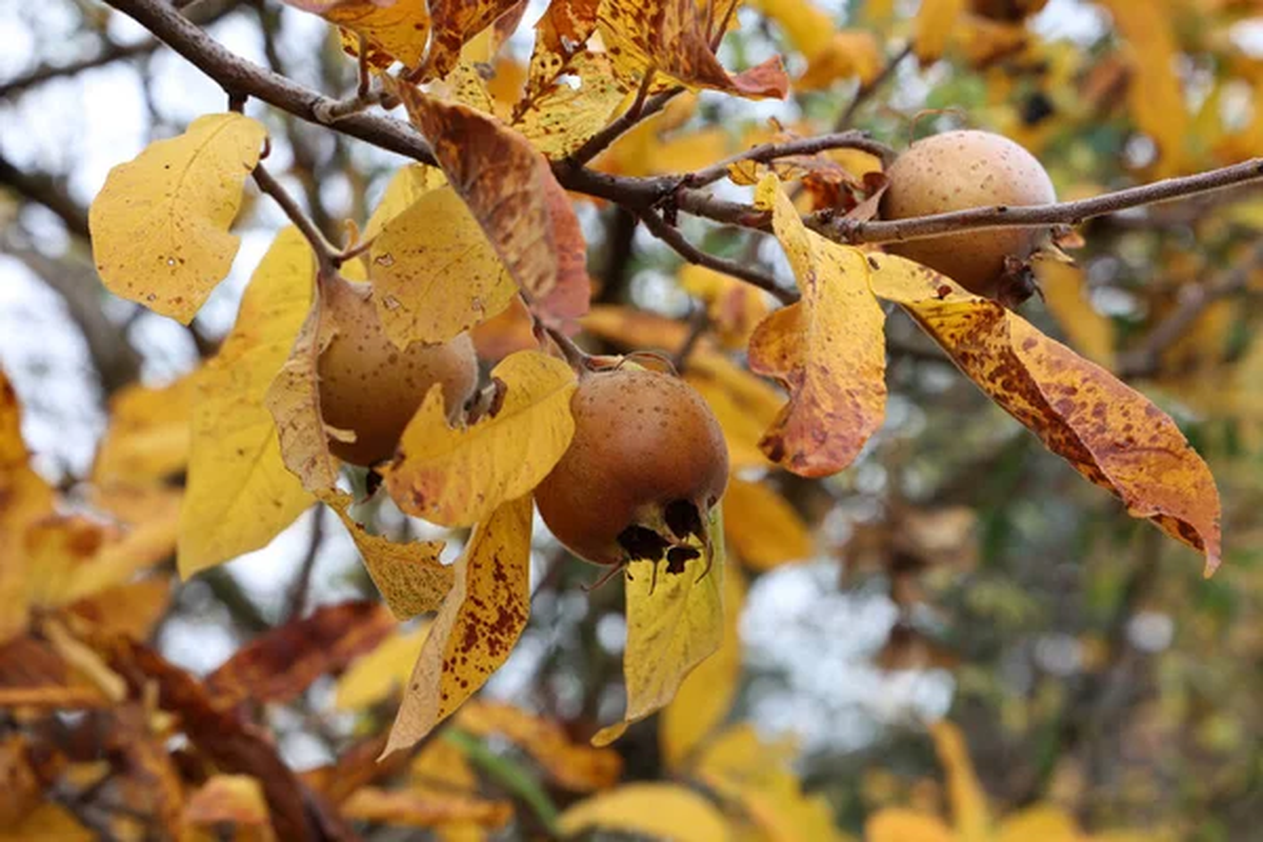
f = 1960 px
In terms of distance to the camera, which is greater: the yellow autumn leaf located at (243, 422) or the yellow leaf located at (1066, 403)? yellow autumn leaf
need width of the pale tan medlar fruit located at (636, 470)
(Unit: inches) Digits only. 1.5
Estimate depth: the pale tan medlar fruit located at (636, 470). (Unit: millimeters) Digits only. 383
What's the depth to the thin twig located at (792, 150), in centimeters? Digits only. 41.7
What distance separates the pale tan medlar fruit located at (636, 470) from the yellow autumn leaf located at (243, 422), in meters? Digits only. 0.143
